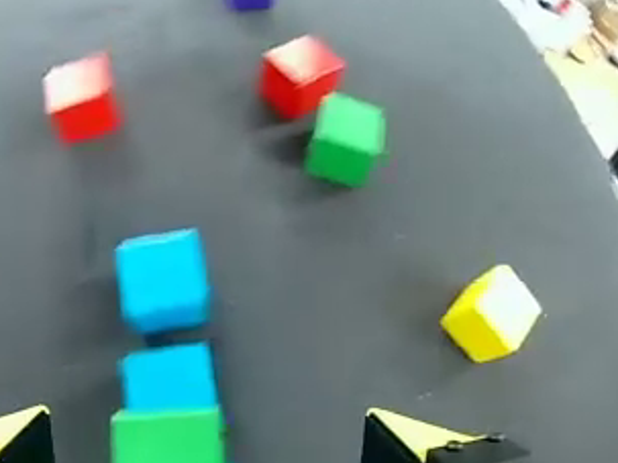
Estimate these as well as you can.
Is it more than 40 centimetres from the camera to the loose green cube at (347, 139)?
no
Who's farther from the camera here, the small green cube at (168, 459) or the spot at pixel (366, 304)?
spot at pixel (366, 304)
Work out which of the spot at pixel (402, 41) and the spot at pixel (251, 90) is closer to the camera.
spot at pixel (251, 90)
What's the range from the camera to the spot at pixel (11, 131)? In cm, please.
19.6
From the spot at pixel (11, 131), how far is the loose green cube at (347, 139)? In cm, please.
18.4
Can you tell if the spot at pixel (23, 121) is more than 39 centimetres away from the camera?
no
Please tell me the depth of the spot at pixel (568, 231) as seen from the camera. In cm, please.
25.5
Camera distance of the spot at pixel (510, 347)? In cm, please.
17.3
